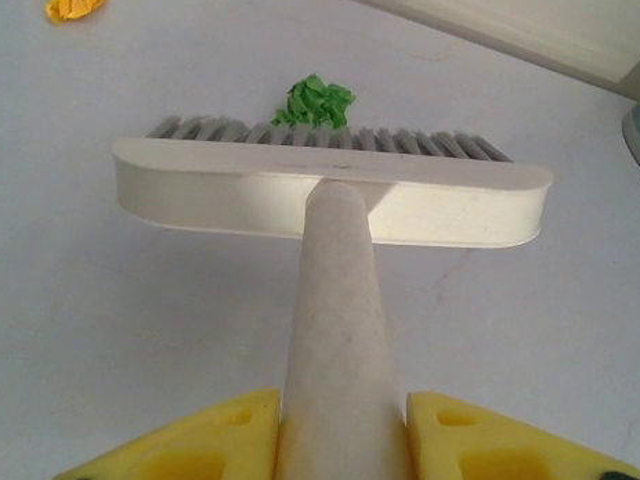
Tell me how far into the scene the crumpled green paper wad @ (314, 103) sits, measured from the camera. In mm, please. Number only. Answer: 395
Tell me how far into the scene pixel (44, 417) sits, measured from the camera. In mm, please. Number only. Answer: 243
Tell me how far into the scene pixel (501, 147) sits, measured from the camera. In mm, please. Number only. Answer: 514
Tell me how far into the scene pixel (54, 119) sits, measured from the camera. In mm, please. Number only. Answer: 331
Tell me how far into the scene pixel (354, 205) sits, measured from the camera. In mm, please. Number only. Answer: 160
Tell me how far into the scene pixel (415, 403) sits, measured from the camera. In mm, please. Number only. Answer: 88
